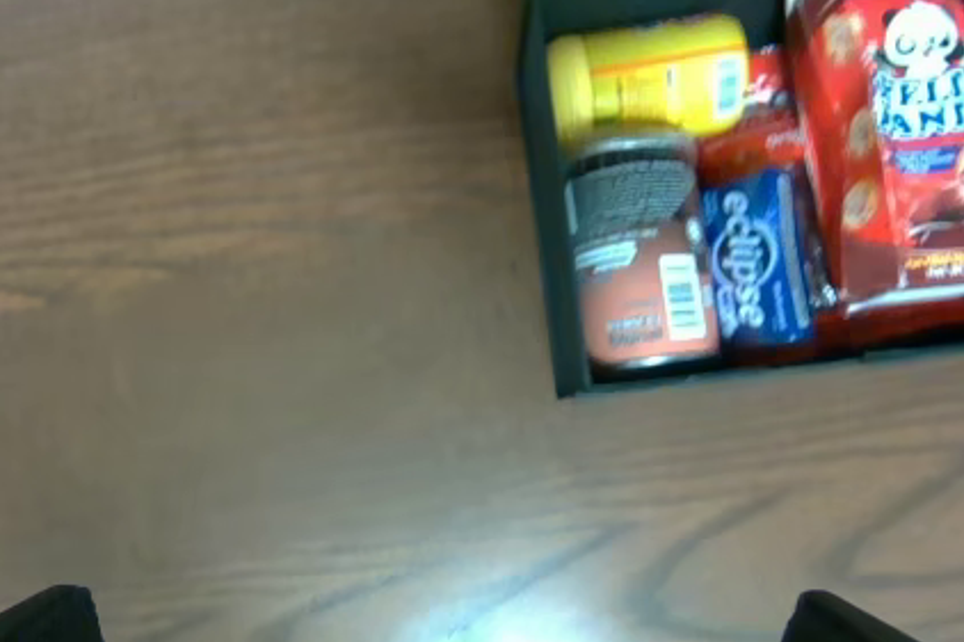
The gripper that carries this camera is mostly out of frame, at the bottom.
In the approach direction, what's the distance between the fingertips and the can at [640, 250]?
24.2 cm.

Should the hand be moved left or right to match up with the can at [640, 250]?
Right.

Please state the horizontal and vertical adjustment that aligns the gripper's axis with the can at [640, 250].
Right by 9.0 cm, down by 2.5 cm.

